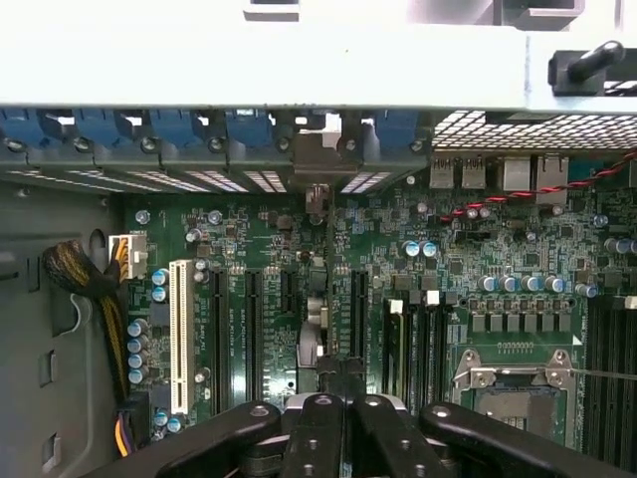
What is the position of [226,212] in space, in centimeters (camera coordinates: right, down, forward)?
(-5.3, -1.8, 22.7)

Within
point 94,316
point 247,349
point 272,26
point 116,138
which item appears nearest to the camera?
point 272,26

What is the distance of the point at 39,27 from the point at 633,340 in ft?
1.01

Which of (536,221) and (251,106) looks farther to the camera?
(536,221)

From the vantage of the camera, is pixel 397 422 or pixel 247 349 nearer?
pixel 397 422

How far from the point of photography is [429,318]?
8.92 inches

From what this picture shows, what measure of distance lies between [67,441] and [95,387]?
28 millimetres

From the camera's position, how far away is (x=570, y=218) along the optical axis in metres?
0.23

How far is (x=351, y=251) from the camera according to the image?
0.23 meters

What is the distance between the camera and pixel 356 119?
119mm

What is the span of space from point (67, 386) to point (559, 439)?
10.92 inches

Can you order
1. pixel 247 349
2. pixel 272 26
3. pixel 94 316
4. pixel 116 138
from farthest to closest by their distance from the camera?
pixel 247 349
pixel 94 316
pixel 116 138
pixel 272 26

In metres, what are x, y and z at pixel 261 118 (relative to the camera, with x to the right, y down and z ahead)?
(-0.015, -0.034, 0.105)

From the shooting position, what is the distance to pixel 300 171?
0.12 metres

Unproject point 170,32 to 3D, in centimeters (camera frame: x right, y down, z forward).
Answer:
(-2.9, -4.1, 7.6)

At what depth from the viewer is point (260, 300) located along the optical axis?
22.6cm

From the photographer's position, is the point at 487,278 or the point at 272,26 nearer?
the point at 272,26

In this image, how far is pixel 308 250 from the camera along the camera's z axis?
0.23m

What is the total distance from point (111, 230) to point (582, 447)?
0.31 meters

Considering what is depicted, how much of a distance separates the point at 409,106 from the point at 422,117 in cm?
3.5

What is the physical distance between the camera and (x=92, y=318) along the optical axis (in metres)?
0.20

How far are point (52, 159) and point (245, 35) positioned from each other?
7.9 cm

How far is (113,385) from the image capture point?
224 mm
